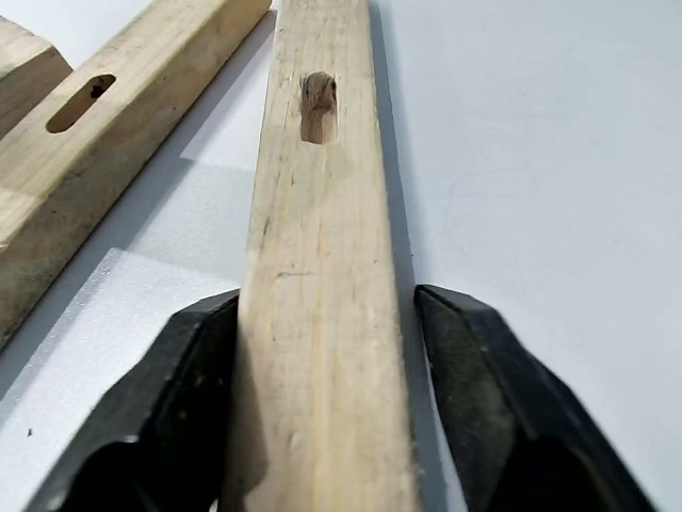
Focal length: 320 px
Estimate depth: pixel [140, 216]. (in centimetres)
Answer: 12.4 cm.
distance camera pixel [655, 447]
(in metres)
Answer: 0.083 m.
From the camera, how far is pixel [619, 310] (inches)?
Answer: 4.0 in.
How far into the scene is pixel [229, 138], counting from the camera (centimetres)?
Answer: 14.3 cm.
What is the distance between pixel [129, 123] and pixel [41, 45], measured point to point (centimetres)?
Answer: 6.6 cm.
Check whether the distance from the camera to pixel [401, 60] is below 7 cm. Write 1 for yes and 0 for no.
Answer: 0
